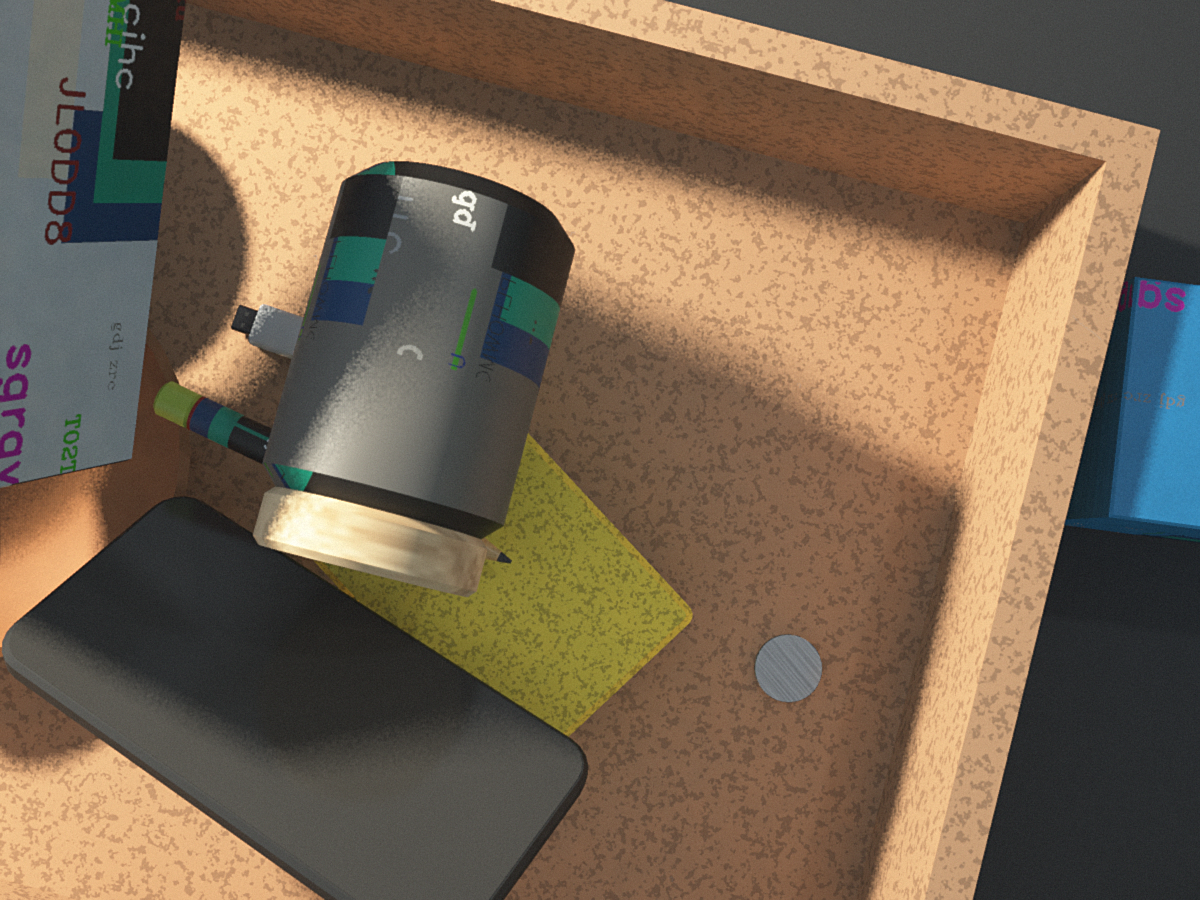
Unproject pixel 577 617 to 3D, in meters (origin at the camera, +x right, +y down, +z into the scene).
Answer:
(-0.006, 0.048, 0.407)

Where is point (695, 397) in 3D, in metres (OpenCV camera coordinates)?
(0.030, -0.016, 0.442)

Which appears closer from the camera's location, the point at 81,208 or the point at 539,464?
the point at 81,208

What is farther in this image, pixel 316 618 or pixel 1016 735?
pixel 1016 735

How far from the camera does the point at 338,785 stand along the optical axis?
0.360 m

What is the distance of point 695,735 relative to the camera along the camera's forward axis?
435 mm

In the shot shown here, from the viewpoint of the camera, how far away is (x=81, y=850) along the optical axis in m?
0.432

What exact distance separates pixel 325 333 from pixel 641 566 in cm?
11.8

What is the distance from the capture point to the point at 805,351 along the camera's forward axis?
0.443 metres

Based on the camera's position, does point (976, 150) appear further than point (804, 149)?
No

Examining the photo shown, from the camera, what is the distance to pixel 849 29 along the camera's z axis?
0.453 m

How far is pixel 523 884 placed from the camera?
1.415 feet

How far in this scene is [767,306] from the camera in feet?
1.455

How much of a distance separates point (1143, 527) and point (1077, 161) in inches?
4.13

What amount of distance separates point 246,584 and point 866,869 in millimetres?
202

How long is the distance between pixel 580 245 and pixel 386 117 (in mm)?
74

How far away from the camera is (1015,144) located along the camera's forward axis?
1.244 feet

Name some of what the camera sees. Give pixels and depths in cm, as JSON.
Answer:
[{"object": "coin", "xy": [788, 668], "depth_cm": 43.4}, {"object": "plug", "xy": [269, 328], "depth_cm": 43.5}]
